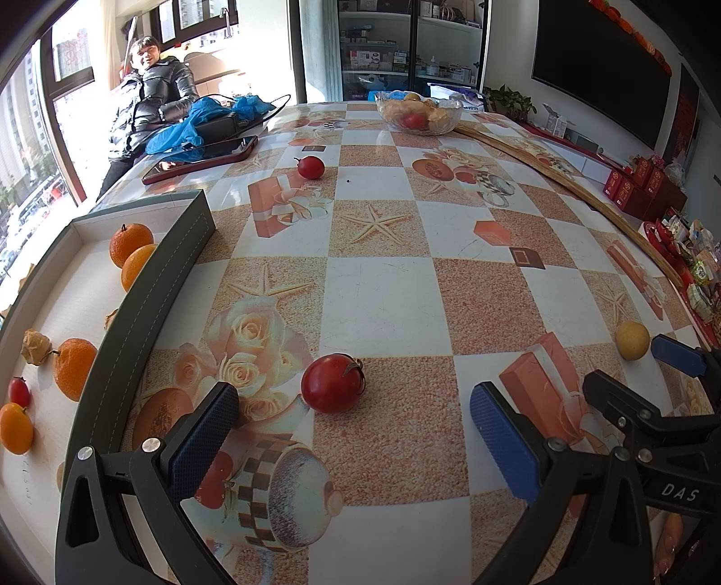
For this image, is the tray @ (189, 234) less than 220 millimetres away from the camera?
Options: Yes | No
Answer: Yes
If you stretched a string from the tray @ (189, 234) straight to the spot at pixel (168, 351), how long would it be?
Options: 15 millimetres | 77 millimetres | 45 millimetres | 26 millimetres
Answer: 77 millimetres
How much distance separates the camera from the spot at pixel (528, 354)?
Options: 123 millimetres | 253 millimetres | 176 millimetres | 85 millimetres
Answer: 123 millimetres
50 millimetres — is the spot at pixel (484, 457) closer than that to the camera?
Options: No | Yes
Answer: No
